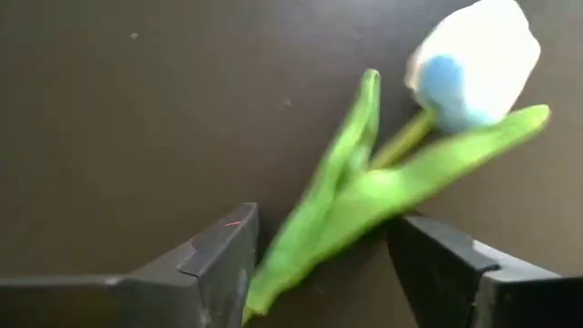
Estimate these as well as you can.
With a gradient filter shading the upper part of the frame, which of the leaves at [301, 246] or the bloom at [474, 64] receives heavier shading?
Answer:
the bloom
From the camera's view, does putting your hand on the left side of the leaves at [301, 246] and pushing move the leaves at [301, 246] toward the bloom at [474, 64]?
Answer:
yes
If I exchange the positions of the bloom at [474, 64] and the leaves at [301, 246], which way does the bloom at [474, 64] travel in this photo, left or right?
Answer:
left
